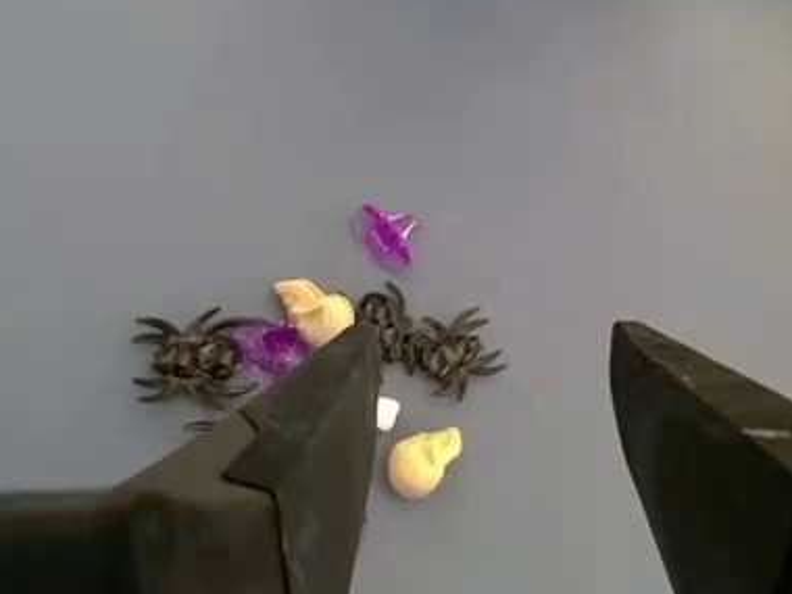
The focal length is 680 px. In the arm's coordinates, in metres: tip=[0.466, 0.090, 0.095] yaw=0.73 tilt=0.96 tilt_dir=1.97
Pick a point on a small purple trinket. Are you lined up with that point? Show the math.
Small purple trinket: pixel (384, 230)
Going straight down, the gripper lands at: (320, 476)
Gap right in the image ≈ 0.011 m
Gap up in the image ≈ 0.076 m
Image right, in the arm's axes = (cos(yaw), sin(yaw)) = (cos(0.73), sin(0.73)) = (0.745, 0.667)
Image up, in the arm's axes = (-sin(yaw), cos(yaw)) = (-0.667, 0.745)
Move = gap right · image right + gap up · image up = 0.011 · (0.745, 0.667) + 0.076 · (-0.667, 0.745) = (-0.042, 0.064) m
Target = tip + move = (0.466, 0.090) + (-0.042, 0.064) = (0.424, 0.154) m
Distance to move = √((-0.042)² + 0.064²) = 0.077 m
Lined up (within 0.02 m)? 0.077 ≥ 0.02, so no
